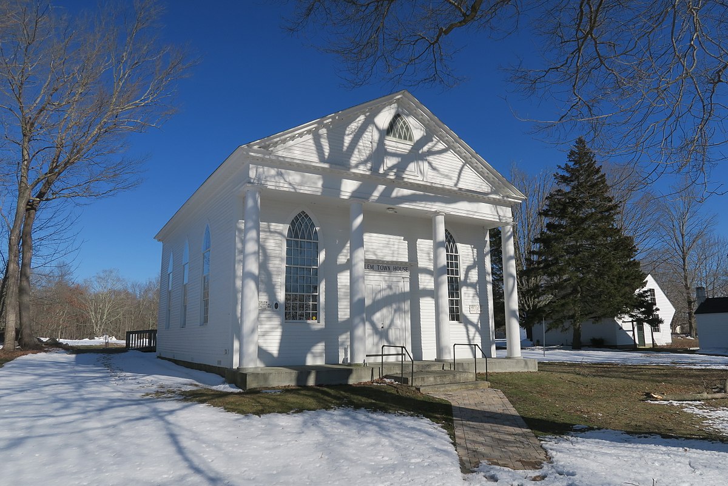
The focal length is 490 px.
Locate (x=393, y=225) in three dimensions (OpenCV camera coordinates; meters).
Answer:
(0.96, -0.57, 16.03)

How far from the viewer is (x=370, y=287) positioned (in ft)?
50.1

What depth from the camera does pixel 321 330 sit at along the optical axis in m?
14.0

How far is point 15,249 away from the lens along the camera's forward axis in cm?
2158

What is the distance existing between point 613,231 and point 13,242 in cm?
3200

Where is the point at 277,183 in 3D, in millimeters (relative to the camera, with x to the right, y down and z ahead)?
(-2273, -1571, 12883)

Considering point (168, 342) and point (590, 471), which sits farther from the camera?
point (168, 342)

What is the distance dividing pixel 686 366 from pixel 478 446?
52.0ft

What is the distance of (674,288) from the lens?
199ft

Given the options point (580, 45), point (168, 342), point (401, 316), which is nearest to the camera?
point (580, 45)

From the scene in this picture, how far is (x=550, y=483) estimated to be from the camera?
5.52m

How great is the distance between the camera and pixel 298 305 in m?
13.9

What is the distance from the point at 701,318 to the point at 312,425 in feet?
110

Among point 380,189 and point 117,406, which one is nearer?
point 117,406

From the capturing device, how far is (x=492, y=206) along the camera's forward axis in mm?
17078

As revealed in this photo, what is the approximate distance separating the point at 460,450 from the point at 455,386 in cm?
485

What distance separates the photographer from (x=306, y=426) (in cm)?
775

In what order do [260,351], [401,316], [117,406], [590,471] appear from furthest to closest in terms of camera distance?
[401,316], [260,351], [117,406], [590,471]

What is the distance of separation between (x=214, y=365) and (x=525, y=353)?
18794 mm

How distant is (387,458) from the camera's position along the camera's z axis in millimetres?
6289

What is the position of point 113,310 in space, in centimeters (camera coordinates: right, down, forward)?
(-3220, 871, 6306)

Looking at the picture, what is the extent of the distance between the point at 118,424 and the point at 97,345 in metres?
34.5
